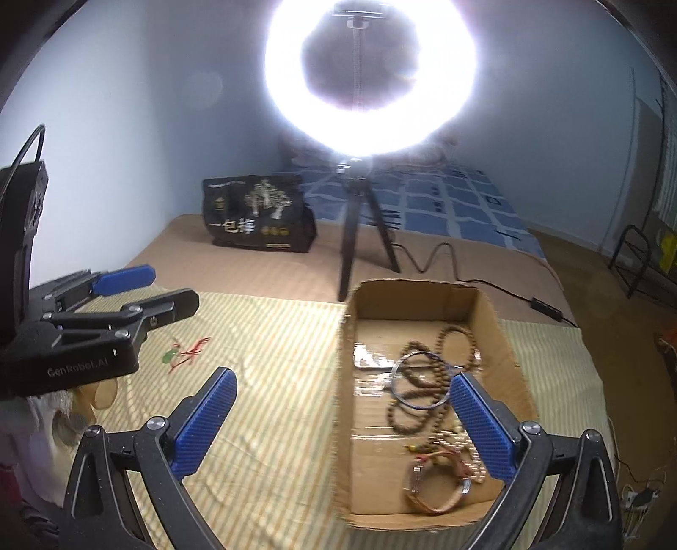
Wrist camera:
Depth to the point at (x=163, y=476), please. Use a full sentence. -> From the viewpoint of this photo, the point at (x=163, y=476) is 42 mm away.
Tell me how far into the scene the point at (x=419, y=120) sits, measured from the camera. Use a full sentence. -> The point at (x=419, y=120) appears at a camera distance of 229 mm.
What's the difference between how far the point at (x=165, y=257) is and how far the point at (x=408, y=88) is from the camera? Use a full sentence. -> Along the optical axis, the point at (x=165, y=257) is offset behind the point at (x=408, y=88) by 287 mm.
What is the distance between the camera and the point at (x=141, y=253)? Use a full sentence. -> In camera coordinates, the point at (x=141, y=253) has a depth of 520 mm.
